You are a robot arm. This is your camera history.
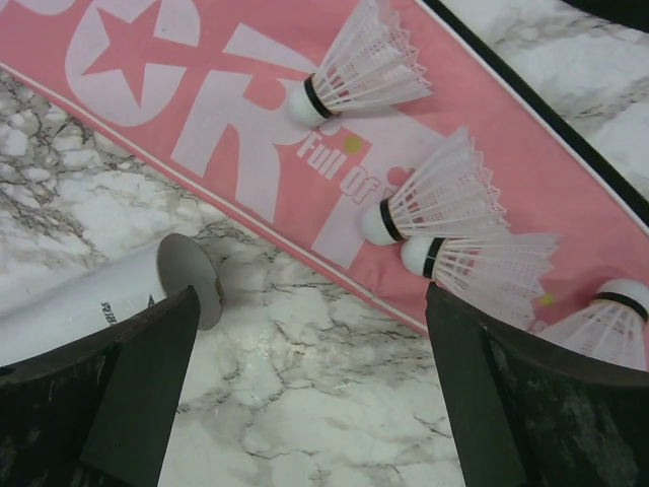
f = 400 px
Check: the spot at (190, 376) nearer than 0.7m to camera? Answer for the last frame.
yep
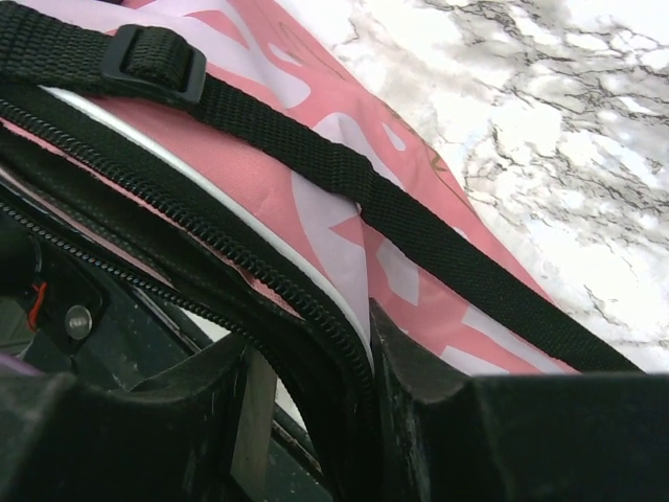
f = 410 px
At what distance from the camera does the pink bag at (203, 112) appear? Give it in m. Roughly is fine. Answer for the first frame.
around 0.26m
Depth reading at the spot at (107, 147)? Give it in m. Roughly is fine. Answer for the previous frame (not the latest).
around 0.30m
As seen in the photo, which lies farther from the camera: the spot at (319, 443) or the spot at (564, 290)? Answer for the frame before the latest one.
the spot at (319, 443)
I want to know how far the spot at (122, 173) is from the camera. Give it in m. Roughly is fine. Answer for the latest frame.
around 0.09m
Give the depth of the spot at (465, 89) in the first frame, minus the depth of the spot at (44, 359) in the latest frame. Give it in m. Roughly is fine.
-0.15m
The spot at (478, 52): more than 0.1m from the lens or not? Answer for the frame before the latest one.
yep
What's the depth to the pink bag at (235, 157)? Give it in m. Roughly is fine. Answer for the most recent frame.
around 0.11m
